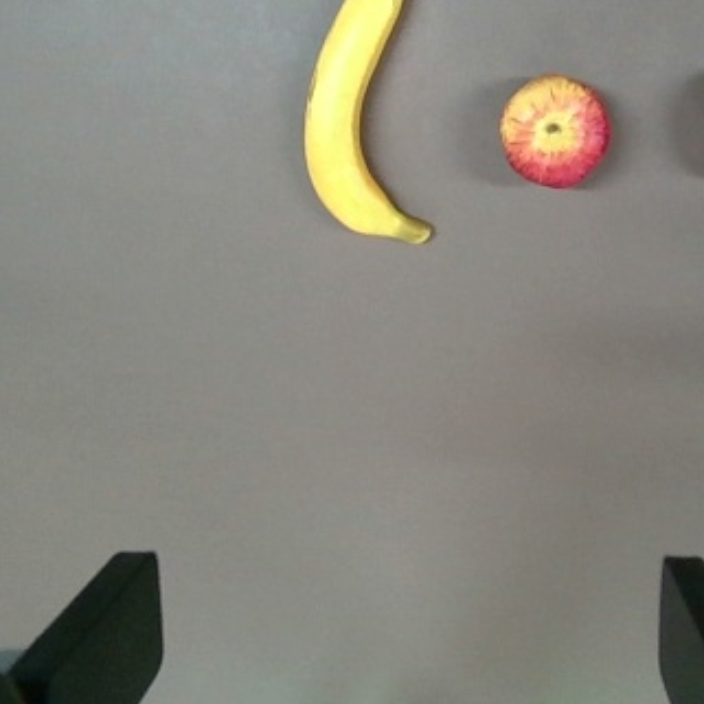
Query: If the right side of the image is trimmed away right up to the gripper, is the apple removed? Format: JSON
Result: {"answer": "yes"}
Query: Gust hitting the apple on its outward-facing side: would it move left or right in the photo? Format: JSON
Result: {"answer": "left"}
